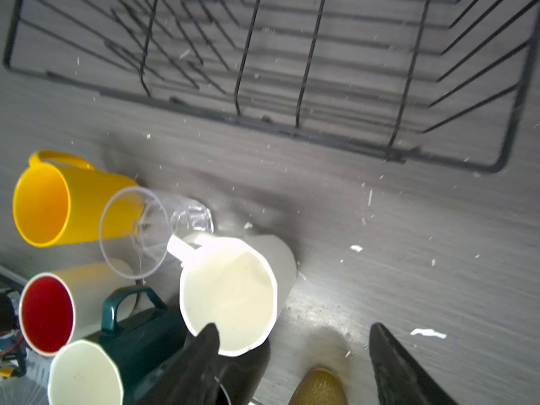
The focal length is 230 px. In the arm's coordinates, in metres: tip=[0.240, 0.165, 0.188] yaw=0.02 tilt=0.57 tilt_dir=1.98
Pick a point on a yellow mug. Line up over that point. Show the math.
Yellow mug: pixel (58, 213)
Where the gripper would land: (334, 260)
Error right in the picture ≈ -0.305 m
Error up in the picture ≈ 0.049 m
Picture right, in the arm's axes = (cos(yaw), sin(yaw)) = (cos(0.02), sin(0.02)) = (1.000, 0.020)
Picture up, in the arm's axes = (-sin(yaw), cos(yaw)) = (-0.020, 1.000)
Move = error right × picture right + error up × picture up = -0.305 × (1.000, 0.020) + 0.049 × (-0.020, 1.000) = (-0.306, 0.043) m
New position = tip + move = (0.240, 0.165) + (-0.306, 0.043) = (-0.066, 0.208) m
Length of the move = √((-0.306)² + 0.043²) = 0.309 m
Lined up to begin with (within 0.02 m)? 0.309 ≥ 0.02, so no
